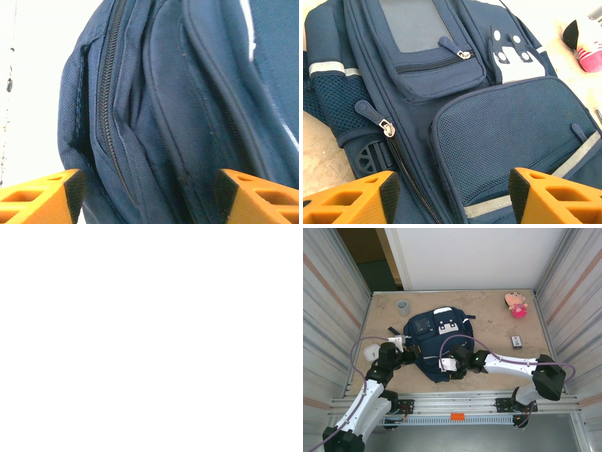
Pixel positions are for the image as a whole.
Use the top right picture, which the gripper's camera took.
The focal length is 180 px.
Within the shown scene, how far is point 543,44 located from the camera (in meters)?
0.542

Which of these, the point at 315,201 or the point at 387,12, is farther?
the point at 387,12

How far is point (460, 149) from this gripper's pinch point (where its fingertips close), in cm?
8.0

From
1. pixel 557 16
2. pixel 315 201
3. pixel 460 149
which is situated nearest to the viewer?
pixel 315 201

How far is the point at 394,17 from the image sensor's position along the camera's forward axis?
22.5cm

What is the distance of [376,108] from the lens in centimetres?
17.7

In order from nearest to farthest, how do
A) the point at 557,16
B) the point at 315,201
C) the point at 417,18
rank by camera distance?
1. the point at 315,201
2. the point at 417,18
3. the point at 557,16

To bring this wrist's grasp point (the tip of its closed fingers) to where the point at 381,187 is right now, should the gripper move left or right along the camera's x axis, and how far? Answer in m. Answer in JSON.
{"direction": "left", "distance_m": 0.030}

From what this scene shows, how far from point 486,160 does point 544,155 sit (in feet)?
0.274

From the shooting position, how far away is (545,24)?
2.029 ft

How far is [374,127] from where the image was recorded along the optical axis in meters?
0.176

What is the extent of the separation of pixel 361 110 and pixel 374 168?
5.5 centimetres

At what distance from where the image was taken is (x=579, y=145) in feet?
0.799

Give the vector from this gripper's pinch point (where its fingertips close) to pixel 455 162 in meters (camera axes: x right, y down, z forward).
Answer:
(0.002, 0.011, 0.073)

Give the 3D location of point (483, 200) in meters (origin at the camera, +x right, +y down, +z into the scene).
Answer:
(0.029, 0.079, 0.164)

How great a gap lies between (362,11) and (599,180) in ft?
1.113

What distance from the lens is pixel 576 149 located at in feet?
0.784

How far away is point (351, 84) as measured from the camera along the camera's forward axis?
0.610 ft

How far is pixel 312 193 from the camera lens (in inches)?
6.66

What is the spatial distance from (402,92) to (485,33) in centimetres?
16.0

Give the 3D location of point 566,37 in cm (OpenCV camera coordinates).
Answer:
(39.2, -25.3, 61.6)

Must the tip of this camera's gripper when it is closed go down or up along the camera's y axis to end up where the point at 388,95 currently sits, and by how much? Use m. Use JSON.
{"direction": "up", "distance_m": 0.051}

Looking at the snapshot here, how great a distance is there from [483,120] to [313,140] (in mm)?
177

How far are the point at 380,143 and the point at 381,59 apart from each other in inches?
3.44

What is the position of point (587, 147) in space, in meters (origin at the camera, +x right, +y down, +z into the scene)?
(0.178, 0.046, 0.236)

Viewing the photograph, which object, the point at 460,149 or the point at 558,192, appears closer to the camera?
the point at 558,192

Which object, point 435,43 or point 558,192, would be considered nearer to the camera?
point 558,192
